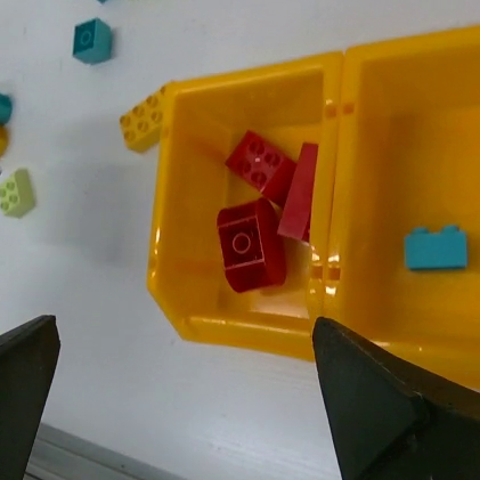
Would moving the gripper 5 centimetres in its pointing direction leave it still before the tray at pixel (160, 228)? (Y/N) Y
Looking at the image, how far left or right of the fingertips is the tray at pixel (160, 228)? 0.02 metres to the left
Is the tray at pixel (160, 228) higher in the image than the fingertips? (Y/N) Y
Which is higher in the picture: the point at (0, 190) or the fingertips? the point at (0, 190)
